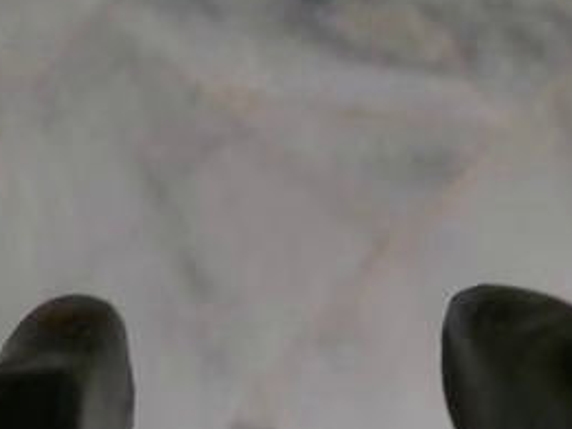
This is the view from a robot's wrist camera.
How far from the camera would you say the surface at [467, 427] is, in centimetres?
The surface at [467, 427] sits about 10.4 cm away.

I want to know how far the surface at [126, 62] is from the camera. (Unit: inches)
That's 29.3 in.

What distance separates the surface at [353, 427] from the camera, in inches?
Roughly 26.1 in from the viewpoint.

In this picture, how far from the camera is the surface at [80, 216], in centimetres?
The surface at [80, 216] sits about 69.8 cm away.

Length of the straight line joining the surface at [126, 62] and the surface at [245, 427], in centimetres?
Best guess: 31.7 cm.

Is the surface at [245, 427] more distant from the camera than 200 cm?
no

